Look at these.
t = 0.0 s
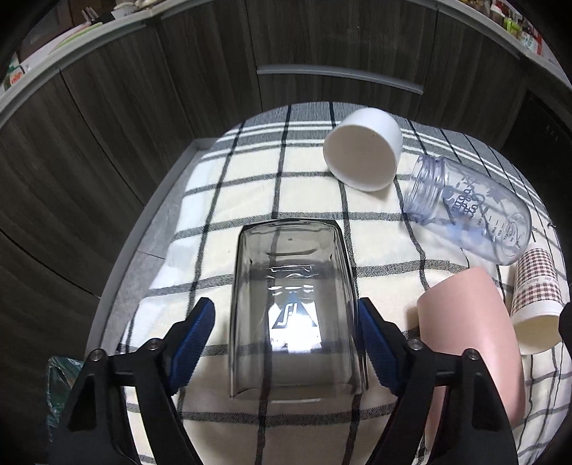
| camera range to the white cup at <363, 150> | 16.3 centimeters |
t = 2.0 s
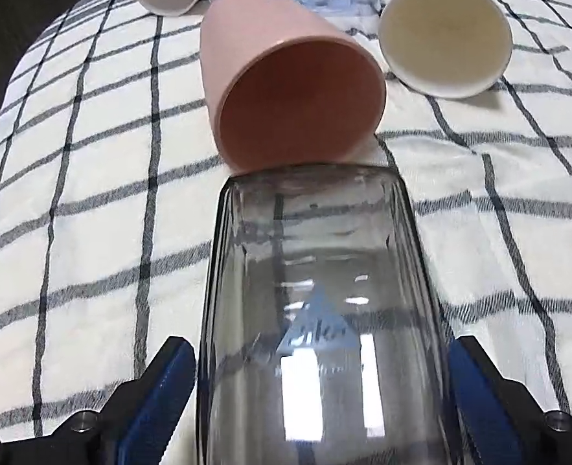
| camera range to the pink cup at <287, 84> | 17.3 centimeters |
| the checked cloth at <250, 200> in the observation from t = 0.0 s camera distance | 19.8 centimeters |
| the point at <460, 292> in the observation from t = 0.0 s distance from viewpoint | 9.1 centimeters |
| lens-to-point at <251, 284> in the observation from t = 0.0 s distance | 10.4 centimeters |
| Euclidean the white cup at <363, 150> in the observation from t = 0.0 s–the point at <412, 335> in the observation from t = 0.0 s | 14.9 centimeters |
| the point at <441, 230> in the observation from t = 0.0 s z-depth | 16.8 centimeters |
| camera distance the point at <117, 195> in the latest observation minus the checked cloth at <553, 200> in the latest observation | 3.2 centimeters |
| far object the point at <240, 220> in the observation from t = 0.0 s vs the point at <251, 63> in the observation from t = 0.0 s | the point at <251, 63> in the observation from t = 0.0 s |
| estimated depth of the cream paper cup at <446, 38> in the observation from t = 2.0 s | 18.4 centimeters |
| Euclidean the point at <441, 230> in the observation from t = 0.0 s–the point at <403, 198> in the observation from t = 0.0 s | 5.0 centimeters |
